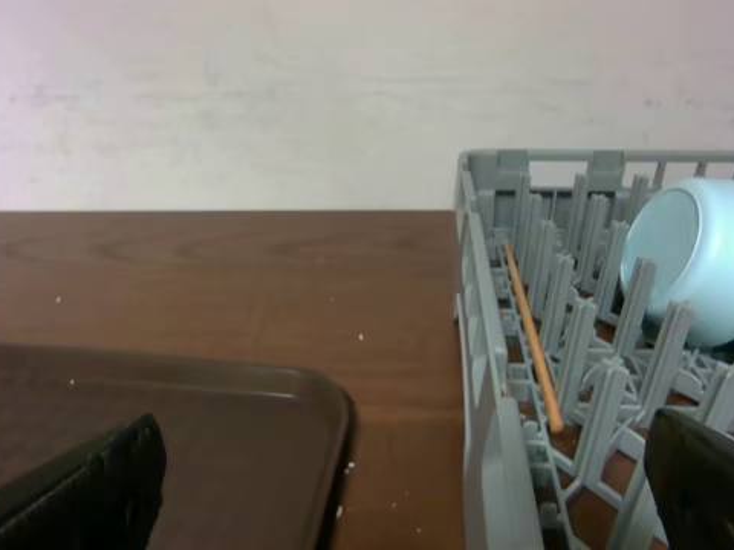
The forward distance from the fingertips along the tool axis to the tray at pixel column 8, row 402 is 196 mm.
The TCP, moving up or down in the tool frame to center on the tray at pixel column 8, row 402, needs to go 150 mm down.
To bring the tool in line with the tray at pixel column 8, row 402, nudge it left.
